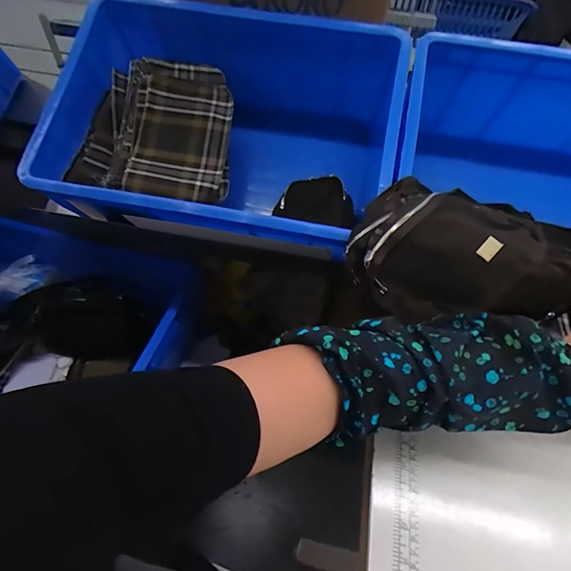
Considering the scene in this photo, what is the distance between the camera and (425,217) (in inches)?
17.05

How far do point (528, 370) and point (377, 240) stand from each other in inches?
8.08

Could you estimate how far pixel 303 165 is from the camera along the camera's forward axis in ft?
2.178

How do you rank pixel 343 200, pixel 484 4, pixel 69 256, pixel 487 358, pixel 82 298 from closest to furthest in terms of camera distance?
pixel 487 358, pixel 343 200, pixel 82 298, pixel 69 256, pixel 484 4

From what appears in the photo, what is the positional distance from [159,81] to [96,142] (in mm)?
145

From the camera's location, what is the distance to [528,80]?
1.850 feet

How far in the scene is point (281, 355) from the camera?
0.294 meters

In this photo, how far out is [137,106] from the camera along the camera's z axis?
1.926 ft

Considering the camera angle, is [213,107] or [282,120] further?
[282,120]

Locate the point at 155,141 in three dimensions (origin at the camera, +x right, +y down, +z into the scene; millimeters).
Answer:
(-217, -240, 587)

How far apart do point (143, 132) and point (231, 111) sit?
155 millimetres

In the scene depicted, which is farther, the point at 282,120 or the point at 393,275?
the point at 282,120

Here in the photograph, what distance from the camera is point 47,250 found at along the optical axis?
750 mm

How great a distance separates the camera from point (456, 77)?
0.584 metres

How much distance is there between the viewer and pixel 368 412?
11.54 inches

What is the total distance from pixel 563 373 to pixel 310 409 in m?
0.208

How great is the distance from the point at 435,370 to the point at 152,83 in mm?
618

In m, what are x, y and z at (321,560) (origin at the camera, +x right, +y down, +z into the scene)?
(0.082, 0.626, 0.803)

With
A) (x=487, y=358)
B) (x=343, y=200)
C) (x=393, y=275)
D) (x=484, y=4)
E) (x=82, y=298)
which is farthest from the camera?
(x=484, y=4)

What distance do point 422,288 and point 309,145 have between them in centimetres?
39.1

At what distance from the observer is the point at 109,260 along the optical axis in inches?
29.37

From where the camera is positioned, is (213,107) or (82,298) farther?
(82,298)

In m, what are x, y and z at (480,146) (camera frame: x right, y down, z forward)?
(0.397, -0.284, 0.718)
